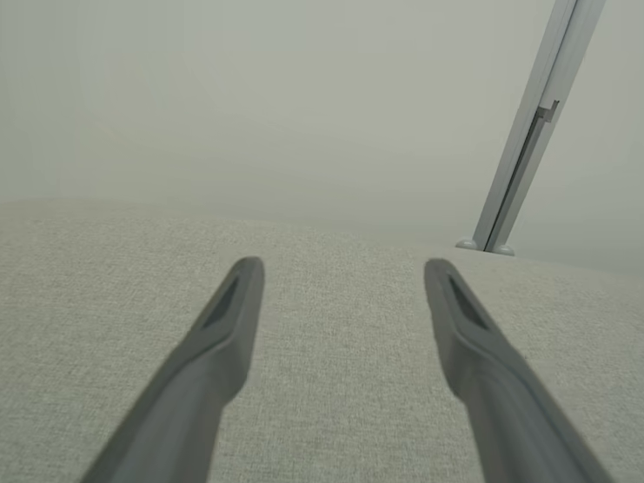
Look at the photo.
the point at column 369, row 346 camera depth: 29 centimetres
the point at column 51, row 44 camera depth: 69 centimetres
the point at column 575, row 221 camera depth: 73 centimetres
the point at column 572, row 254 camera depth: 76 centimetres
